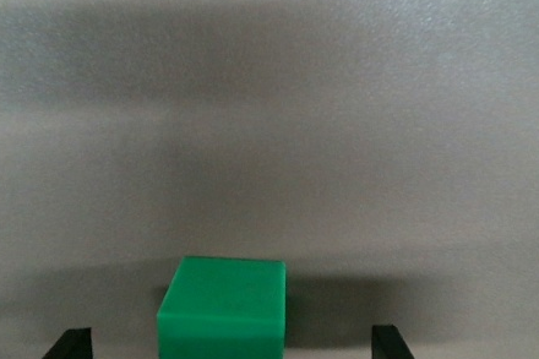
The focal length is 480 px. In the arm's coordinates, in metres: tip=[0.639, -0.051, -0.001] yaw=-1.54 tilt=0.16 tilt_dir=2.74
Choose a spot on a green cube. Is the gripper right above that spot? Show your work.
Green cube: at (224, 308)
Spot straight below the gripper: (232, 334)
Gap right in the image ~ 0.001 m
Gap up in the image ~ 0.025 m
Image right, in the arm's axes = (cos(yaw), sin(yaw)) = (cos(-1.54), sin(-1.54)) = (0.031, -1.000)
Image up, in the arm's axes = (-sin(yaw), cos(yaw)) = (1.000, 0.031)
Move = gap right * image right + gap up * image up = 0.001 * (0.031, -1.000) + 0.025 * (1.000, 0.031) = (0.025, 0.000) m
Target = tip + move = (0.639, -0.051) + (0.025, 0.000) = (0.664, -0.051) m
Distance to move = sqrt(0.025**2 + 0.000**2) = 0.025 m
Lined up (within 0.02 m)? 0.025 >= 0.02, so no
